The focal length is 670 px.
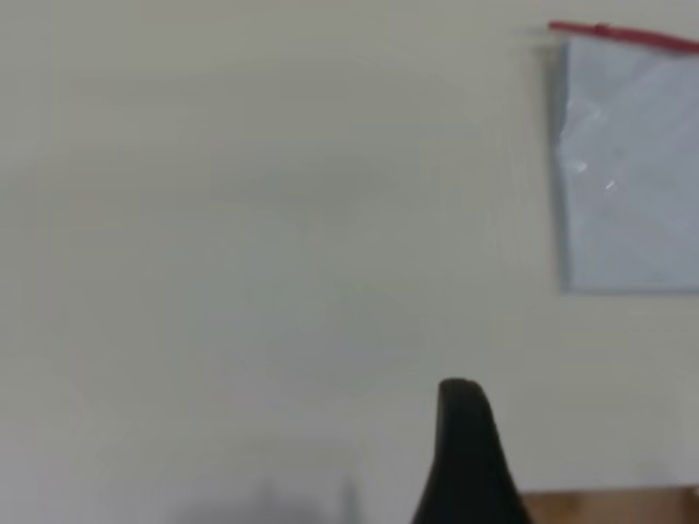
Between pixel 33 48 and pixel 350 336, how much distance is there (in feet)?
1.12

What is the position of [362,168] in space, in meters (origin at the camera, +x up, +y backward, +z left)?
(0.079, -0.520, -0.004)

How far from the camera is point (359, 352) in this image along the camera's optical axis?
474mm

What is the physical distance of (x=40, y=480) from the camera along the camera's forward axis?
431mm

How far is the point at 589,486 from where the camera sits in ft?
1.50

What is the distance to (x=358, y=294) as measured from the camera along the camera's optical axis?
1.600 ft

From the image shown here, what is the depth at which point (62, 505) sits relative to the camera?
428 millimetres

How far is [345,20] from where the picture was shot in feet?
1.85

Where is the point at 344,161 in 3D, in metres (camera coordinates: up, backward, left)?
(0.085, -0.521, 0.010)

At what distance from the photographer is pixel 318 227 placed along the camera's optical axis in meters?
0.50

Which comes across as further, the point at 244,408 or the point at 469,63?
the point at 469,63

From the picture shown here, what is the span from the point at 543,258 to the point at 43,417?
36.9cm

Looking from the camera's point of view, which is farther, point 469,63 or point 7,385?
point 469,63

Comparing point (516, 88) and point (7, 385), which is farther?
point (516, 88)

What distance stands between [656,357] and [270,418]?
28.1 cm

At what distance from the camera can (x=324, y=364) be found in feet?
1.54

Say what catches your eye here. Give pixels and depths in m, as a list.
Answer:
- bag (634, 164): 0.537 m
- brown strip (612, 507): 0.454 m

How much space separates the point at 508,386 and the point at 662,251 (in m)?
0.16
